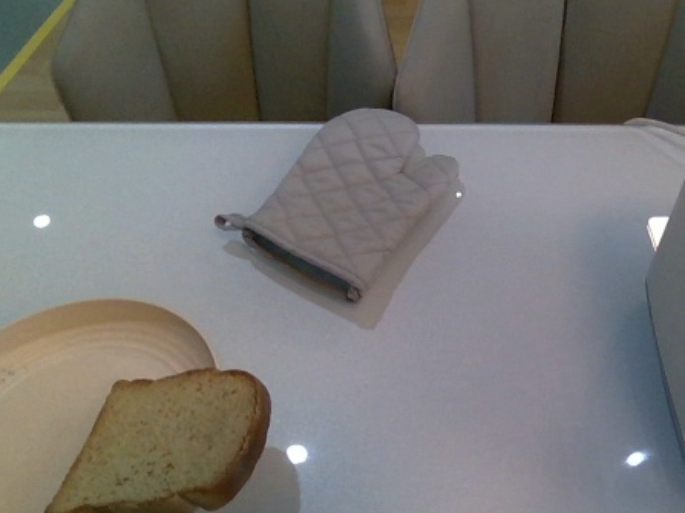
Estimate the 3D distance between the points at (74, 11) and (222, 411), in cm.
76.2
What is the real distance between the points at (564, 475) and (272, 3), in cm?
75.1
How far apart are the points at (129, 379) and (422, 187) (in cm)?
33.2
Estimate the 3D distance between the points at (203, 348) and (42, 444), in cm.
13.6
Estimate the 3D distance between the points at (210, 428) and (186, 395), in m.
0.046
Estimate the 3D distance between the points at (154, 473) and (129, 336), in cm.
19.0
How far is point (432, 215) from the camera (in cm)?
60.9
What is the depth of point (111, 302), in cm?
52.8
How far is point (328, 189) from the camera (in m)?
0.611
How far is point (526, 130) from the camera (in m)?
0.841
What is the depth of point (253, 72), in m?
0.938
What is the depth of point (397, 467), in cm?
45.7
